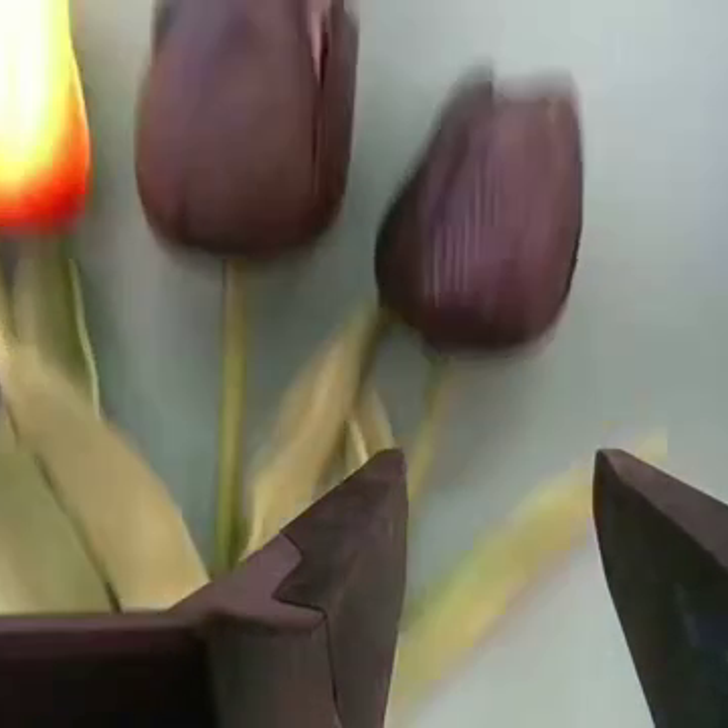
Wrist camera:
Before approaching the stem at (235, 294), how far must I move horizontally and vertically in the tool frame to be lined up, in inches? 2.0 inches to the left, 1.0 inches up
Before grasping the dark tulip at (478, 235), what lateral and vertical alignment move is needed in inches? 0.3 inches to the left, 1.6 inches up
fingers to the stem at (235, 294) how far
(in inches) 2.3 inches
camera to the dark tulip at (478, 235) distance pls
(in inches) 3.6 inches
